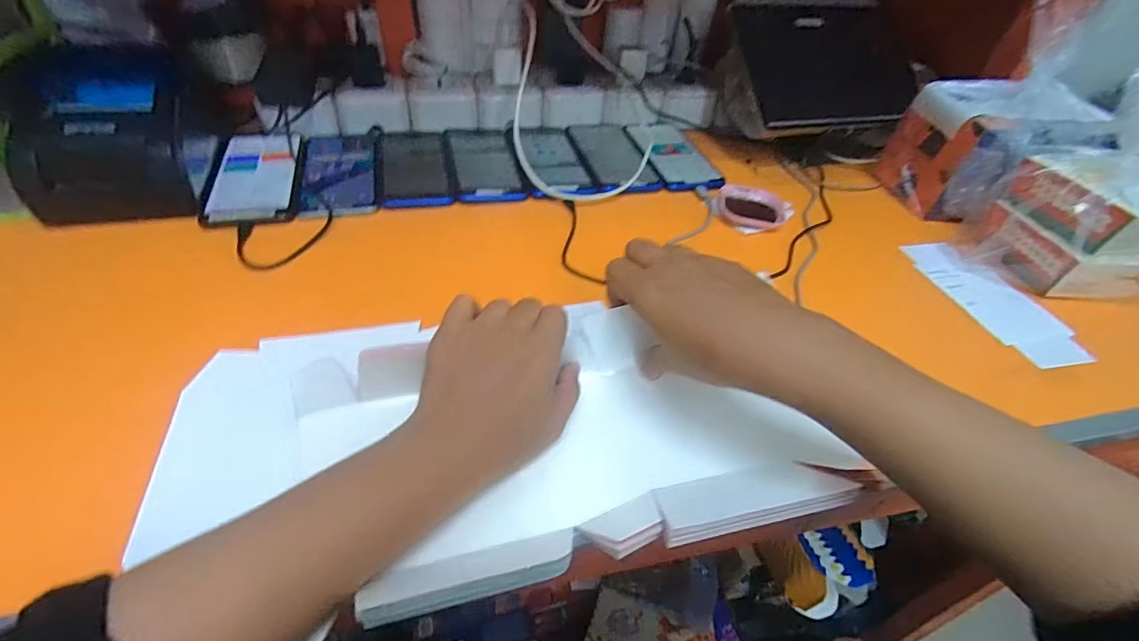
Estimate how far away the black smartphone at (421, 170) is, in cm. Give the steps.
Edges: (377, 173), (449, 173)
Physical size across the line of sight ~ 7.9 cm
Size in the image = 449 - 377 = 72 px
Focal length ~ 510 px
Distance from the camera = focal length * physical size / size in the image = 510 * 7.9 / 72 = 56.0 cm
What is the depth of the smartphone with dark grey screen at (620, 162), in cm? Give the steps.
Edges: (567, 128), (661, 187)
Physical size across the line of sight ~ 13.2 cm
Size in the image = sqrt((661 - 567)**2 + (187 - 128)**2) = 111 px
Distance from the camera = focal length * physical size / size in the image = 510 * 13.2 / 111 = 60.6 cm
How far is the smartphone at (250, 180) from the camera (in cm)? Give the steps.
Edges: (202, 223), (300, 136)
Physical size across the line of sight ~ 13.2 cm
Size in the image = sqrt((300 - 202)**2 + (223 - 136)**2) = 131 px
Distance from the camera = focal length * physical size / size in the image = 510 * 13.2 / 131 = 51.4 cm
